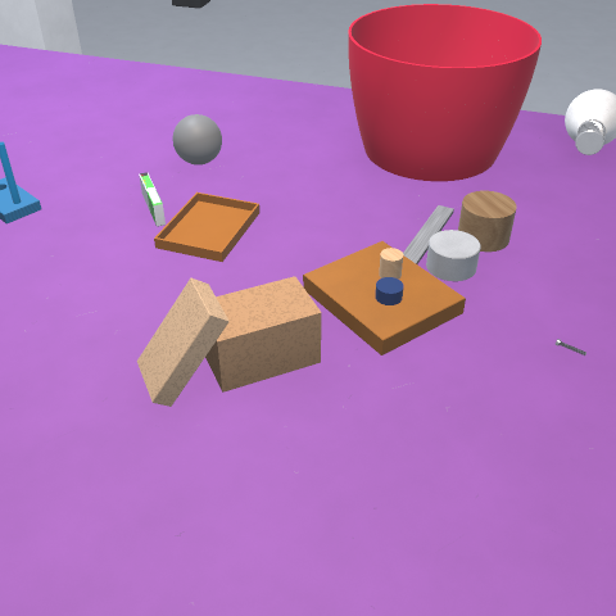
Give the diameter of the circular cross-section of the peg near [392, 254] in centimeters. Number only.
1.7

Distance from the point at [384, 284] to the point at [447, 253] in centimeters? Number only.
6.7

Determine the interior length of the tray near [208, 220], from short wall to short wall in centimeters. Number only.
7.6

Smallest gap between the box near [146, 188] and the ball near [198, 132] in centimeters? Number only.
4.8

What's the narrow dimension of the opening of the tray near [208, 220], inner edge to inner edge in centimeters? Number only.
5.8

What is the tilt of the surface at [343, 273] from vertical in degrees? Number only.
90

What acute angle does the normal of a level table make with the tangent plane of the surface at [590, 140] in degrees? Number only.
0

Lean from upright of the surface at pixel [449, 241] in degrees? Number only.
90

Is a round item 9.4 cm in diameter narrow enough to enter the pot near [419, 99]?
yes

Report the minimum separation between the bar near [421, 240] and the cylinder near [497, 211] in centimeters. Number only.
1.3

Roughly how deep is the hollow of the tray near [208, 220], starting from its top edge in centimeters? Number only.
0.8

